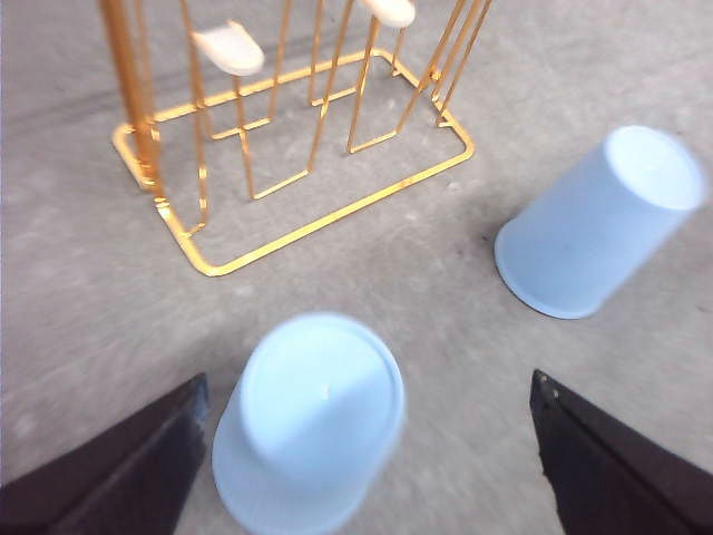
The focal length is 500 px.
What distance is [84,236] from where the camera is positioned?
300 mm

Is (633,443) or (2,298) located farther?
(2,298)

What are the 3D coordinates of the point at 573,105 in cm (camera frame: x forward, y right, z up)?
(45.5, 18.1, 14.4)

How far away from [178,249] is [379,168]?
0.498 feet

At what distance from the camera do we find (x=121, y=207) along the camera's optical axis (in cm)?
31.5

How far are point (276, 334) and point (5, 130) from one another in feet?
0.888

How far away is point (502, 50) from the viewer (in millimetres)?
474

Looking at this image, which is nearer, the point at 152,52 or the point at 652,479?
the point at 652,479

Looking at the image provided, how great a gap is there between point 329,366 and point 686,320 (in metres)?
0.304

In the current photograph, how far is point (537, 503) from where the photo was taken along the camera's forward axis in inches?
10.99

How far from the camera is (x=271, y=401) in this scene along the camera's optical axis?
167mm

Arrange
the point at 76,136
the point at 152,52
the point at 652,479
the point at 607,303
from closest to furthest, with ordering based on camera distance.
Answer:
the point at 652,479, the point at 76,136, the point at 607,303, the point at 152,52

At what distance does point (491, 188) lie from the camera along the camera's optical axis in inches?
15.20

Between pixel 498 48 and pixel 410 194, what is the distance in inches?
8.11

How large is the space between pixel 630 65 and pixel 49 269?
528 mm

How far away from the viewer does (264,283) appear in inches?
12.18

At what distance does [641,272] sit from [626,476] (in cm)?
33.3

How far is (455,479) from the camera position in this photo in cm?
27.7

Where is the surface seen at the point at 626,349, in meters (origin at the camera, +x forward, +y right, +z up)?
(0.341, 0.171, -0.055)

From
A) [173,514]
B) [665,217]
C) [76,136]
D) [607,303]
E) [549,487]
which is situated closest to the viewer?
[173,514]

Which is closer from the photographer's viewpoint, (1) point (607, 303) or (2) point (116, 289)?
(2) point (116, 289)

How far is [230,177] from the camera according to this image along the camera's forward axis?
34.1 cm

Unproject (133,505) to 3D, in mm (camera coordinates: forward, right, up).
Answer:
(90, -42, -42)
